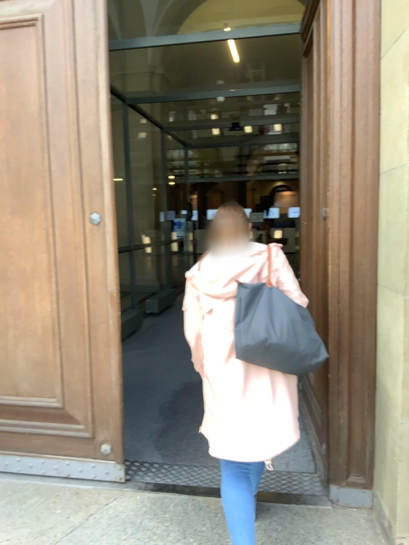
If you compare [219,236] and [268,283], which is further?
[219,236]

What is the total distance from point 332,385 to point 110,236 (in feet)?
4.47

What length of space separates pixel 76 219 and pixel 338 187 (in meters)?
1.35

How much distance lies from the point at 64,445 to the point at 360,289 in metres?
1.82

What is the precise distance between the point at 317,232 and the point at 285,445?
111 cm

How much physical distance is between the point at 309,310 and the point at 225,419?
0.91m

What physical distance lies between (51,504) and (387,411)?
1746mm

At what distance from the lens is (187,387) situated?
4.14 metres

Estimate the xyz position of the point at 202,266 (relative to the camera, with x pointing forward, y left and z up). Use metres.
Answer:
(1.95, 0.01, 0.02)

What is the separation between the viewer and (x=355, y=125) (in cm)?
211

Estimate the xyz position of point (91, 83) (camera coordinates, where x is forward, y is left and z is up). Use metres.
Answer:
(2.33, 0.58, 0.96)

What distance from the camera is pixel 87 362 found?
252cm

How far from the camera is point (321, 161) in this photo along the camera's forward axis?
2.23 meters

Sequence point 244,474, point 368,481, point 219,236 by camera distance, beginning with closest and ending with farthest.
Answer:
point 244,474, point 219,236, point 368,481

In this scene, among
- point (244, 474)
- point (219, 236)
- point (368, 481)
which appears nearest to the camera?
point (244, 474)

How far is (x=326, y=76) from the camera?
216cm

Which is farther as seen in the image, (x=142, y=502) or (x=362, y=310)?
(x=142, y=502)

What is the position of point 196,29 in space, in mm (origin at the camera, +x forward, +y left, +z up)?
(4363, 89, 2295)

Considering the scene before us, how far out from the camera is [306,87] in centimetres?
280

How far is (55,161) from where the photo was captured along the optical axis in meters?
2.43

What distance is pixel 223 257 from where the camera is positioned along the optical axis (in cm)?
196

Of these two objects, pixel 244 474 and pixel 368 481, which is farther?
pixel 368 481

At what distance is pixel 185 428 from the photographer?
332 cm
